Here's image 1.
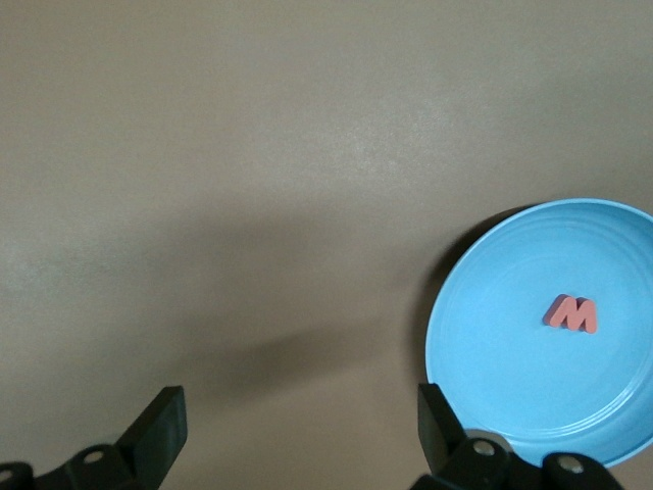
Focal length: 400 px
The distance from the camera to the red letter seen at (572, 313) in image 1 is 0.275 metres.
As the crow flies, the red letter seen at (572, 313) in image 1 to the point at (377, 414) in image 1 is 0.157 metres.
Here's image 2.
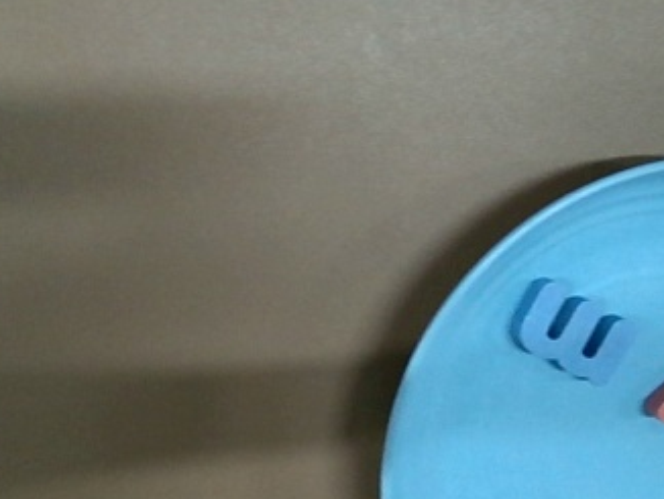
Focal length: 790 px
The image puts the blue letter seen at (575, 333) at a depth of 0.253 metres.
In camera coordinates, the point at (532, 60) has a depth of 0.243 metres.
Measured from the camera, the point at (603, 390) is 0.264 metres away.
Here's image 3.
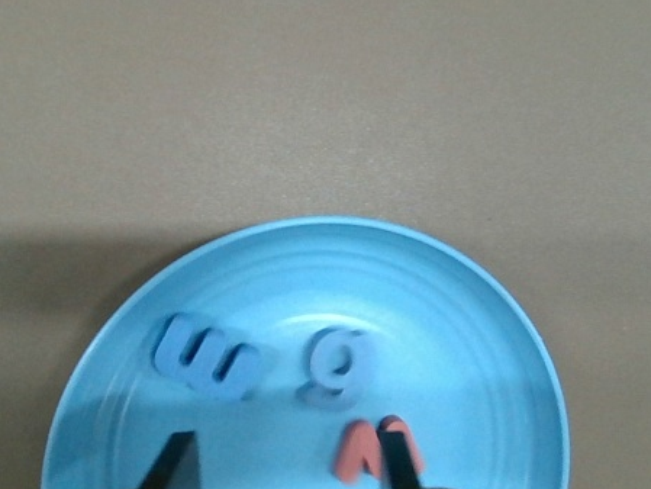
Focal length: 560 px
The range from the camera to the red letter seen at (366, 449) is 0.219 metres.
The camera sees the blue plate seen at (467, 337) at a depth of 0.229 metres.
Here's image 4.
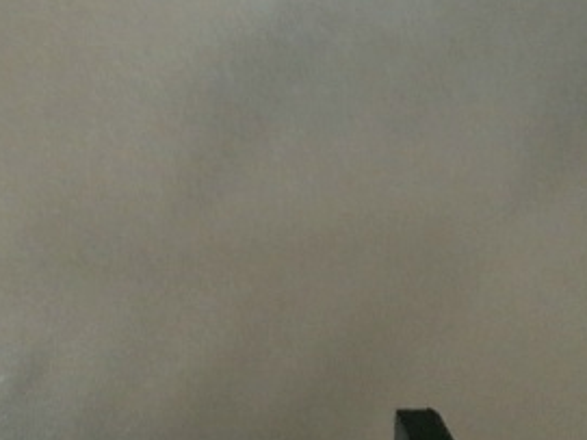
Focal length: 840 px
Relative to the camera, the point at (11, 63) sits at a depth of 0.233 metres.
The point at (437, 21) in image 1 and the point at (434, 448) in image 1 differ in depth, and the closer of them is the point at (434, 448) in image 1.
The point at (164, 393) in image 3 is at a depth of 0.210 metres.
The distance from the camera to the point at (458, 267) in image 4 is 0.246 metres.
